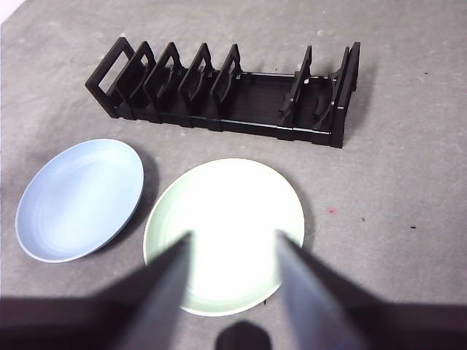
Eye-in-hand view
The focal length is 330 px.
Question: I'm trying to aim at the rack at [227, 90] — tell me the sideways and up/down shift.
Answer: 1.8 centimeters to the left, 0.7 centimeters up

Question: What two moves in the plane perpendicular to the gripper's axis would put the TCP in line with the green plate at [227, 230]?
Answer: 1.5 centimeters to the left, 14.9 centimeters down

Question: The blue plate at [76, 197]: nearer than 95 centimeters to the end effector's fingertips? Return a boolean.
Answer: True

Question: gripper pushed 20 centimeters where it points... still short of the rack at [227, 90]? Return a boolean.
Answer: True

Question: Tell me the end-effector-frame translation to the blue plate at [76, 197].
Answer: 24.8 centimeters to the left, 14.5 centimeters down, 34.4 centimeters forward

